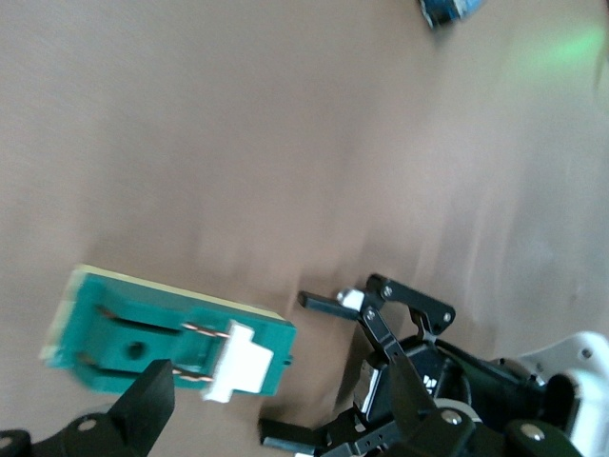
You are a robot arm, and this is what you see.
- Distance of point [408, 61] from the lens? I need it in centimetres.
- Somewhere near 28.1 cm.
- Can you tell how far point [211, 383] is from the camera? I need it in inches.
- That's 7.4 in.
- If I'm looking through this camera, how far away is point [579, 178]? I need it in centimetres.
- 44.1 cm from the camera.
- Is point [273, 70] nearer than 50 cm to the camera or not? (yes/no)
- Yes.
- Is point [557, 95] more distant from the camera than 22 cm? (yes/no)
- Yes.
